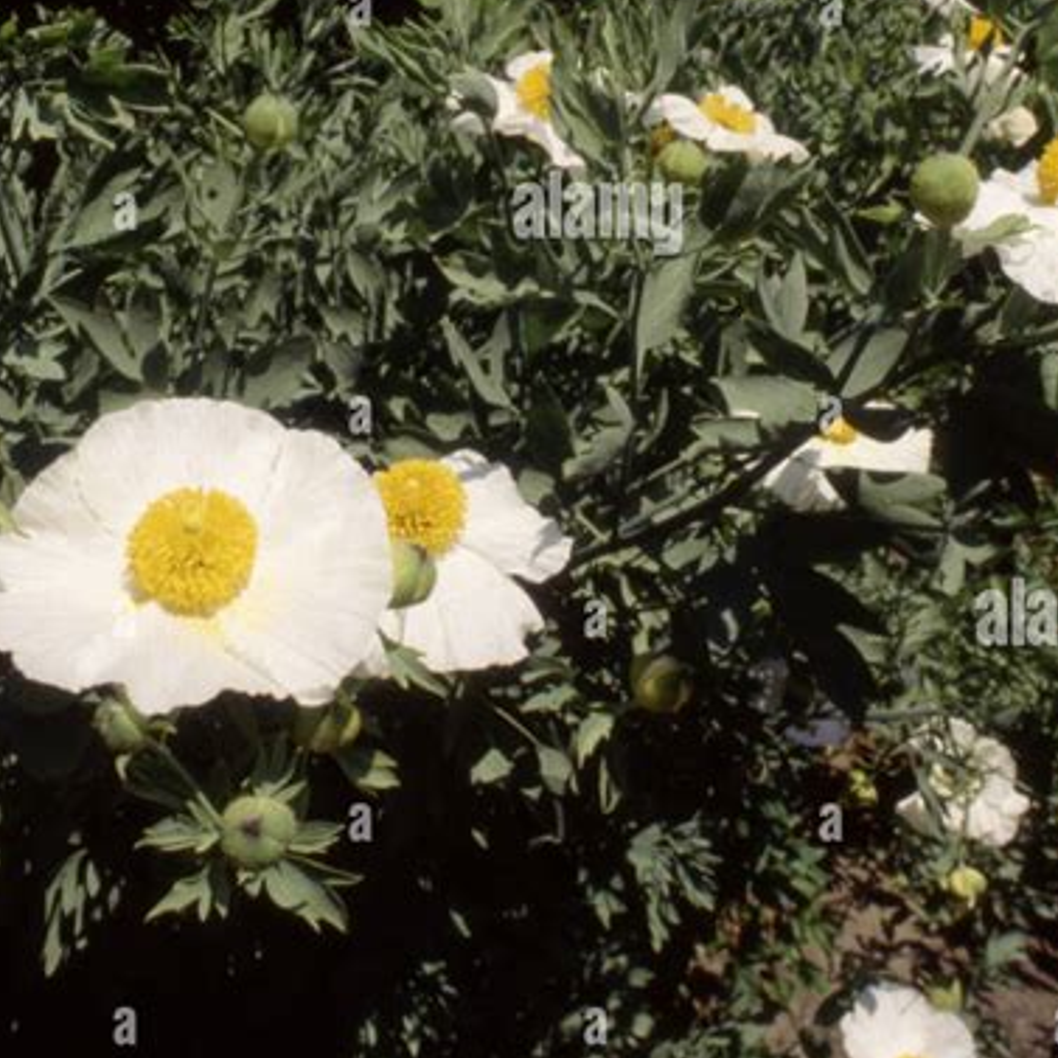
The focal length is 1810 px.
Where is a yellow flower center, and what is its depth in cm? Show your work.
Position in the image: (192, 551)
Opposite edges: (141, 596), (242, 506)
Size in pixels = √((242 − 141)² + (596 − 506)²) = 135 px
Actual size ≈ 4.1 cm
Depth = focal length × actual size / size in pixels = 1810 × 4.1 / 135 = 55.0 cm
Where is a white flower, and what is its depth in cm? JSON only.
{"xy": [192, 559], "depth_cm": 54.3}
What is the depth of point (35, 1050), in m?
0.68
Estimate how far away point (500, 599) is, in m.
0.57
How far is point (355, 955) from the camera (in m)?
0.66
